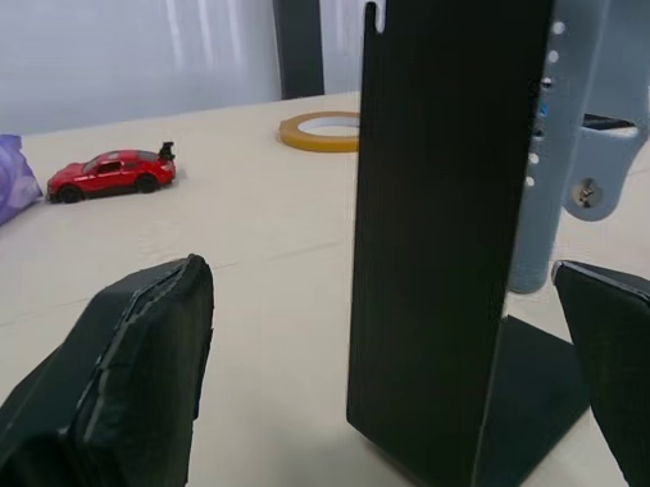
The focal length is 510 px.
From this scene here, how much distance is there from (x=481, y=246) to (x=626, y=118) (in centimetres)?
6.4

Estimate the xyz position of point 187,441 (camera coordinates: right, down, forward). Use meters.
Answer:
(-0.022, 0.031, 0.080)

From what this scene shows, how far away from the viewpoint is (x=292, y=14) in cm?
78.9

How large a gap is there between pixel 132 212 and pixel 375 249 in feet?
0.963

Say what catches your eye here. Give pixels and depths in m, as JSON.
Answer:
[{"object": "holed strap", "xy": [549, 127], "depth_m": 0.119}]

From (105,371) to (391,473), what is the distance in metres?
0.136

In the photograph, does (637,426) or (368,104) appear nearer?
(637,426)

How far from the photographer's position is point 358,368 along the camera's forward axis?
15.5cm

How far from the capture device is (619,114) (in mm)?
133

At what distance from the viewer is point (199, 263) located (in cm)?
9.3

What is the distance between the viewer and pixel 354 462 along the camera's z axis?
0.175 meters

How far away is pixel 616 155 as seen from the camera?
0.469 feet

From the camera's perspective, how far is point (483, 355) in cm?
11.7

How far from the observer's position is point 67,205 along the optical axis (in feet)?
1.305

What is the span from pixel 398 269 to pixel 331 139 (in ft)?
1.219

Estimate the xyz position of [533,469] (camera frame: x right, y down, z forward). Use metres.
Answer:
(0.071, 0.077, 0.168)

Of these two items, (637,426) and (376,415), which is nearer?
(637,426)

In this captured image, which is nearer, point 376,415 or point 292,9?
point 376,415
